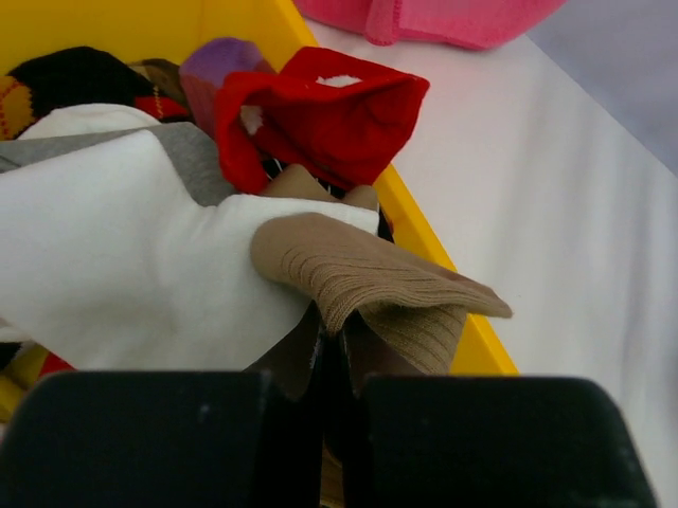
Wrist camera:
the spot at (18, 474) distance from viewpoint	2.9 centimeters
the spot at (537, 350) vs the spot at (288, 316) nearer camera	the spot at (288, 316)
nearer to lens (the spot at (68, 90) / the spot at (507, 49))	the spot at (68, 90)
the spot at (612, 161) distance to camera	49.6 centimeters
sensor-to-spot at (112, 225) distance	15.1 centimeters
